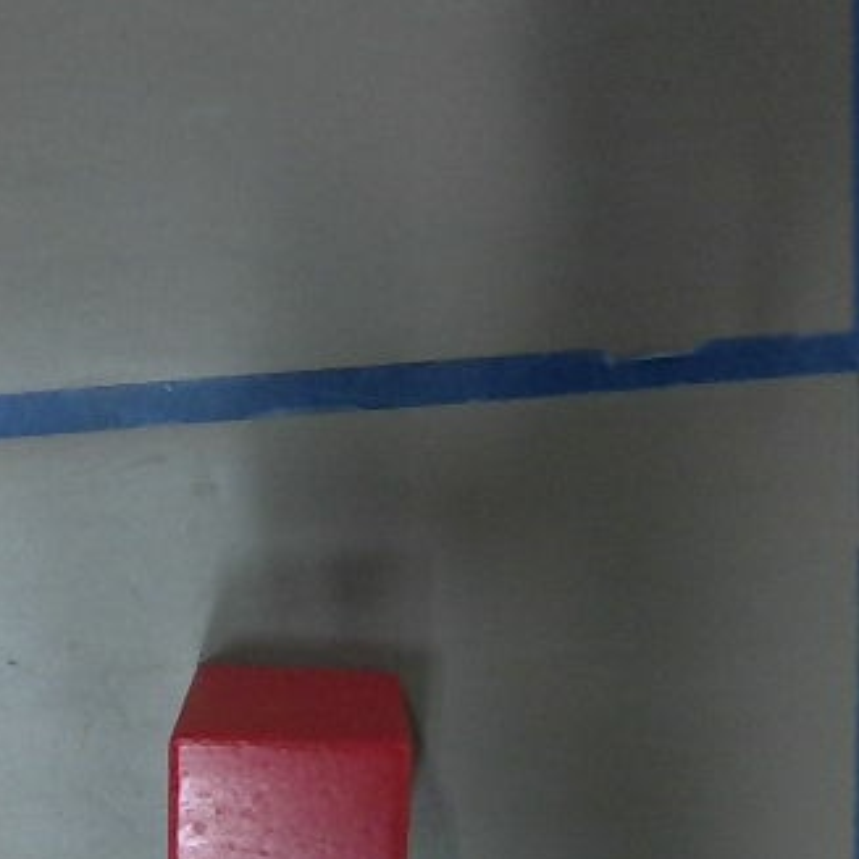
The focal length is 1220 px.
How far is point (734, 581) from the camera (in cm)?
28.1
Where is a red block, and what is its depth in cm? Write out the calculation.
Location: (292, 844)
Endpoints: (169, 805), (411, 815)
Span in pixels = sqrt((411 - 169)^2 + (815 - 805)^2) = 242 px
True span: about 4.8 cm
Depth = focal length * true span / span in pixels = 1220 * 4.8 / 242 = 24.2 cm
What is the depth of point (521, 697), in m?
0.287
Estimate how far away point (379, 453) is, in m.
0.271
